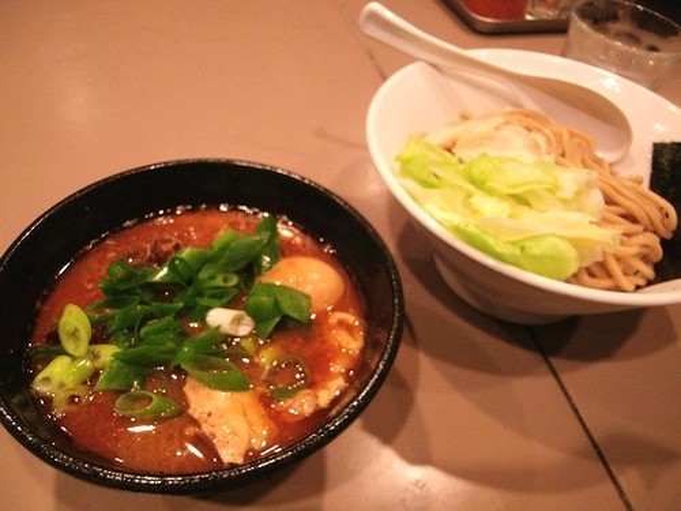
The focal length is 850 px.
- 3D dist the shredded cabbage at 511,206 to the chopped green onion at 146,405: 7 inches
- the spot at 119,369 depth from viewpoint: 14 inches
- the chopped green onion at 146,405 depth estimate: 14 inches
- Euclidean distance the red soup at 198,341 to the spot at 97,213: 3 inches
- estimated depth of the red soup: 14 inches
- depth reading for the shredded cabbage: 16 inches
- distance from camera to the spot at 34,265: 14 inches
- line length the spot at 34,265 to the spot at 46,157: 6 inches
